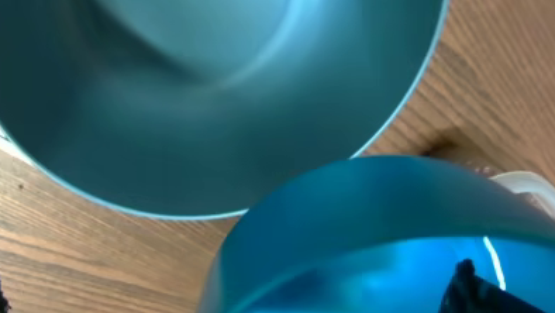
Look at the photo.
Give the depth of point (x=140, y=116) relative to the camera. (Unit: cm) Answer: 21.4
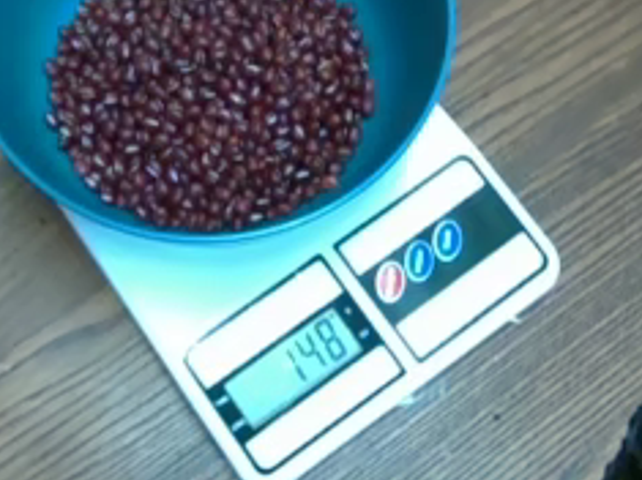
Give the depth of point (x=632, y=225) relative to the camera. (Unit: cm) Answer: 39.3
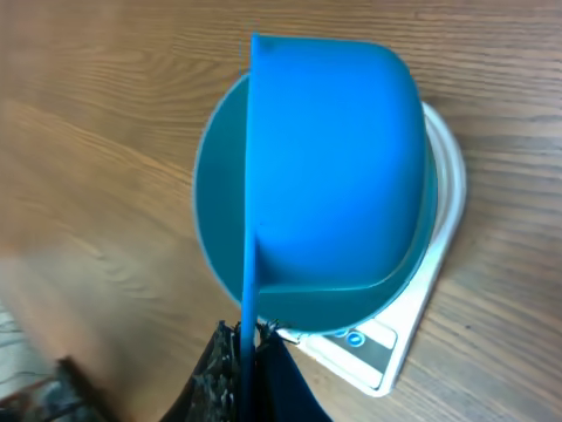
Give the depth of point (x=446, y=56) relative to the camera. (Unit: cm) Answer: 27.4
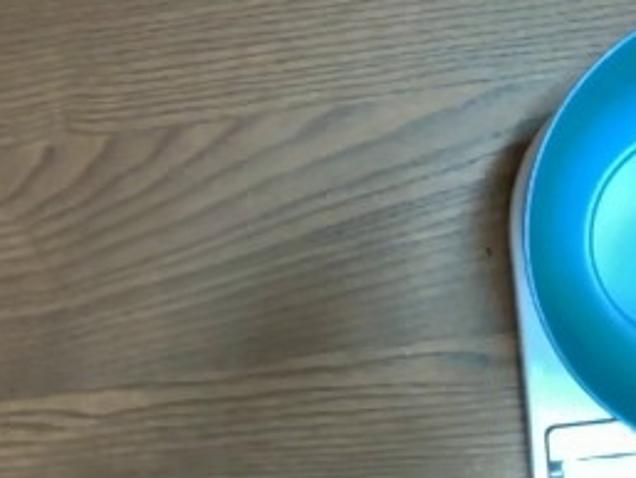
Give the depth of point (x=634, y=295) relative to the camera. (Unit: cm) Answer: 34.8
